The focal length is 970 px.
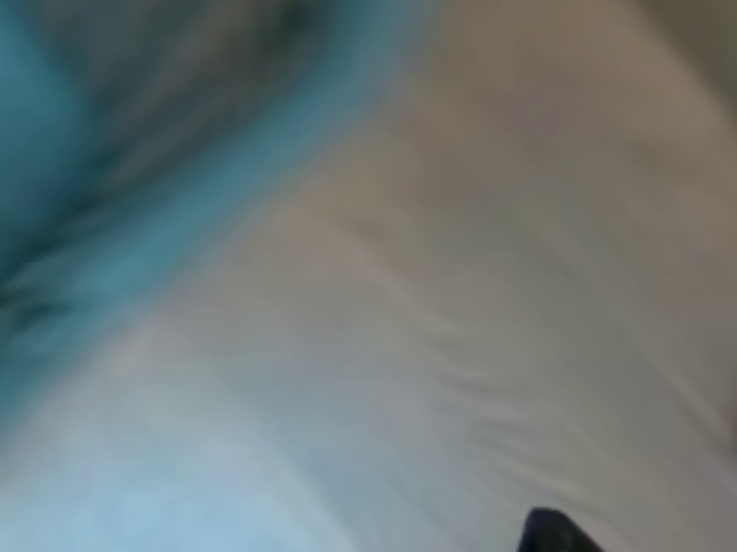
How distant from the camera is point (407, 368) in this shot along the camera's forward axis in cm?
56.2

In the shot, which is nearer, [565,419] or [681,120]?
[565,419]

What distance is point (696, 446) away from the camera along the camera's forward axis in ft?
2.074

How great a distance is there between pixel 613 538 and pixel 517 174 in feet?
0.714

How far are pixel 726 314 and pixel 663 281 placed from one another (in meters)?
0.048

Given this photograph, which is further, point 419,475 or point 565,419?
point 565,419

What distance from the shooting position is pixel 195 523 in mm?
499

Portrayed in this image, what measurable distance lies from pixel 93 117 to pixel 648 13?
391mm

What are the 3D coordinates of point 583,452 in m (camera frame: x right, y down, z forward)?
(0.120, 0.101, 0.600)

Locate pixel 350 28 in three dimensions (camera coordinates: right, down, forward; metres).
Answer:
(-0.005, -0.063, 0.248)

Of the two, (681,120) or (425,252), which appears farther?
(681,120)

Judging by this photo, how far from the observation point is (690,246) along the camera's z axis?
2.147 ft

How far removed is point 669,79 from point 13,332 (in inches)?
21.64

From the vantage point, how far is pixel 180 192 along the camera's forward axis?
22.8 centimetres

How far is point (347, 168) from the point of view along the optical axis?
0.566 meters

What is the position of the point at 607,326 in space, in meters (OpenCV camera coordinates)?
(0.138, 0.029, 0.620)

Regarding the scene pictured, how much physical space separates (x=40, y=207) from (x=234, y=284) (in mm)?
119

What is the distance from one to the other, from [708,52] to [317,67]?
0.508 meters

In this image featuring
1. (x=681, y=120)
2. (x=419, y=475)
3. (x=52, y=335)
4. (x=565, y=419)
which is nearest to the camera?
(x=52, y=335)

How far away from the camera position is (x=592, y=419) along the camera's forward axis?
1.986 ft

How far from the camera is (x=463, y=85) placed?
606 millimetres

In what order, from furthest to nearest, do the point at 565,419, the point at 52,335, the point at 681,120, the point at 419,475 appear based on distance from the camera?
the point at 681,120, the point at 565,419, the point at 419,475, the point at 52,335

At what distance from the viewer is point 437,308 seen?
1.888 ft
